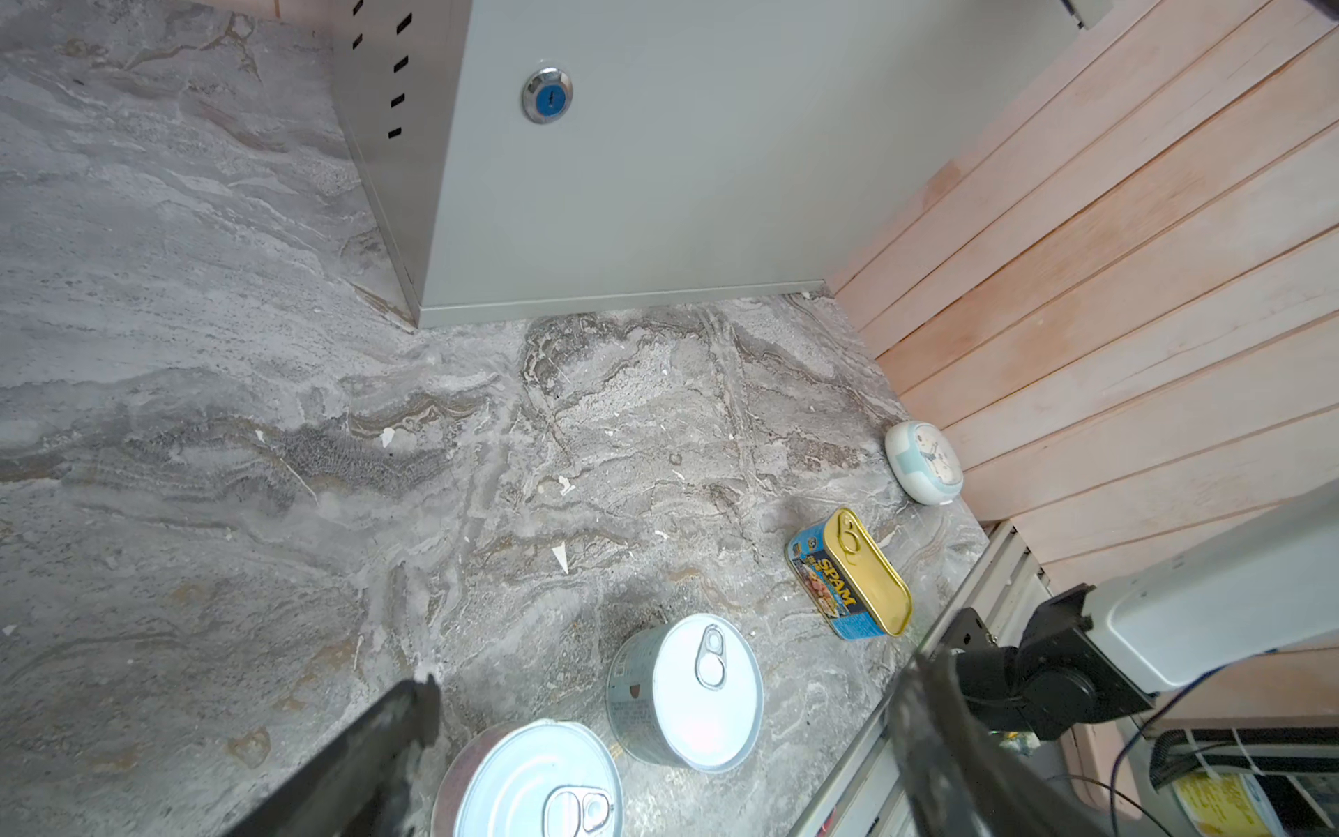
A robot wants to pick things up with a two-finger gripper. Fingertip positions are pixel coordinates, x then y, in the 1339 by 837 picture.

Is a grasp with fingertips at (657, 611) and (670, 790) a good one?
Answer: Yes

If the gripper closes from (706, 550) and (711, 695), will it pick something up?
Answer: No

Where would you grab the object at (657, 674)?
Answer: [[672, 610], [690, 788]]

